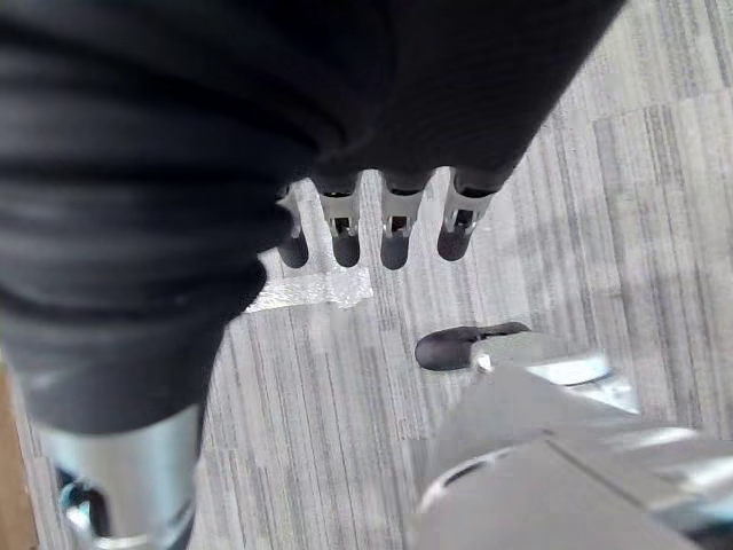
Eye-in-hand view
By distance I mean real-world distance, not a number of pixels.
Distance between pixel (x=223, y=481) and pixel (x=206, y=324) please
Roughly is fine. 92 centimeters.
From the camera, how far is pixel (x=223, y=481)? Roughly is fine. 84 centimeters.
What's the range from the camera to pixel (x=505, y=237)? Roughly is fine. 58 centimeters.
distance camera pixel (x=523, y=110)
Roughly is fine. 8 centimeters.
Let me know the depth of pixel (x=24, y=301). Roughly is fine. 7 centimeters.
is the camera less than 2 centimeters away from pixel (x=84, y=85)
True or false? False.
